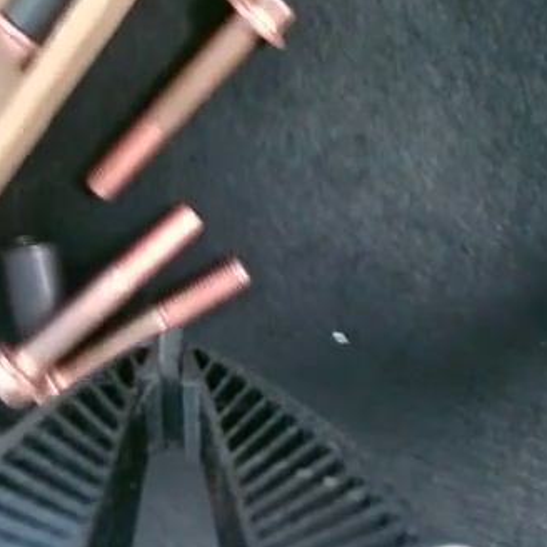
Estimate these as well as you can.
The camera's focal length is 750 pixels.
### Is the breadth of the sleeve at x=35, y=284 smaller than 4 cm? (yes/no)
yes

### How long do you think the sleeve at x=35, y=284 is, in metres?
0.026 m

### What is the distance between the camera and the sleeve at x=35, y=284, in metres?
0.218 m

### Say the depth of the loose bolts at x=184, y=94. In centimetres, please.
20.2 cm

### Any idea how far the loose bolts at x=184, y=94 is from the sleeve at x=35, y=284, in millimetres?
70 mm

